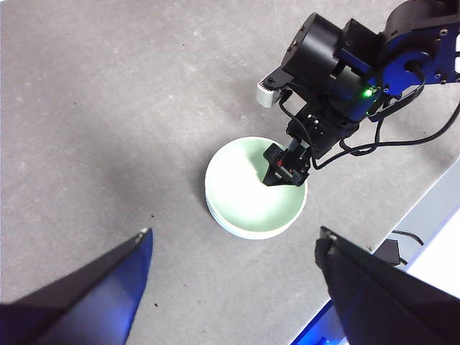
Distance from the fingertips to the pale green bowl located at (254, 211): 35.3 centimetres.
